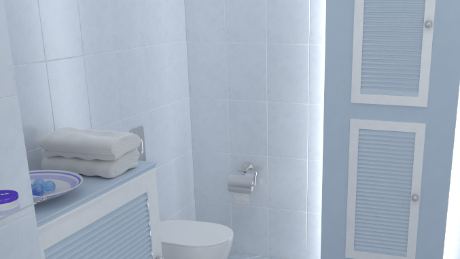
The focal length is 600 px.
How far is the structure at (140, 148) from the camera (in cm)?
318.0
